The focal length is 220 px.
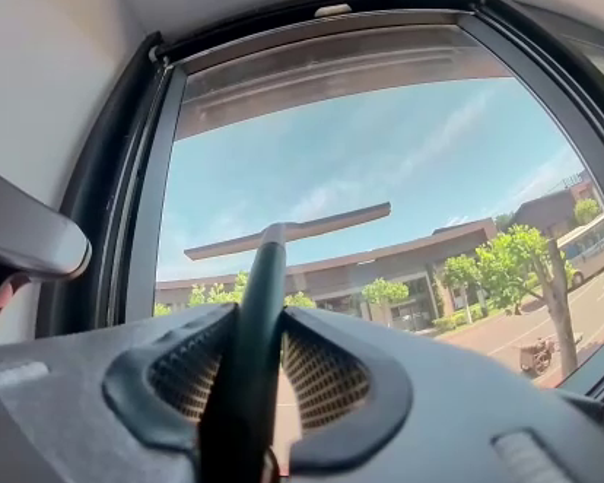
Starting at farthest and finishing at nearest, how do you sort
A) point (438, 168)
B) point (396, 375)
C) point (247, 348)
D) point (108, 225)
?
point (438, 168) → point (108, 225) → point (247, 348) → point (396, 375)

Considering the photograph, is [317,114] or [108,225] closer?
[108,225]

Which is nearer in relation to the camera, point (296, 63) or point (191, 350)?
point (191, 350)

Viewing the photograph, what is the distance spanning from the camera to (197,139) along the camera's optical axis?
0.382 metres

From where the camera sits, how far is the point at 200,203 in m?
0.353

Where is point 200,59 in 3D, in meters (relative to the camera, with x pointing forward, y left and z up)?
(0.337, 0.199, 0.379)

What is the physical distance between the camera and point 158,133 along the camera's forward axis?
0.940ft

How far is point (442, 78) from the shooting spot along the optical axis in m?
0.365

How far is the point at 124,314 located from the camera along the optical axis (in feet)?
0.693

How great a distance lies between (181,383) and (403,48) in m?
0.636

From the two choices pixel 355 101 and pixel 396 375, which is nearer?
pixel 396 375

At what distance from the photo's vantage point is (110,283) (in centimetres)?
20.4

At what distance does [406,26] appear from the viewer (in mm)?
373

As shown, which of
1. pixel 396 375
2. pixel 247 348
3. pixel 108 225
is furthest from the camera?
pixel 108 225

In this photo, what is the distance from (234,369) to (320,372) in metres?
0.037

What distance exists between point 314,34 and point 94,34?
43.9cm

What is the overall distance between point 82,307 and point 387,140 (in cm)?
49.5

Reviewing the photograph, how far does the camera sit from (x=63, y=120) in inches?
6.43

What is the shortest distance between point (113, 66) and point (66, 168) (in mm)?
242

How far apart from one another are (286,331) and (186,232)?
29.8cm

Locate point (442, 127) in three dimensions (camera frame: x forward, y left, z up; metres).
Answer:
(0.345, -0.259, 0.189)

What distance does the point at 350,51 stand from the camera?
39.2 centimetres

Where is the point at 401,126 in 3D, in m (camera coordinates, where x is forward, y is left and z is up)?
(0.359, -0.185, 0.197)
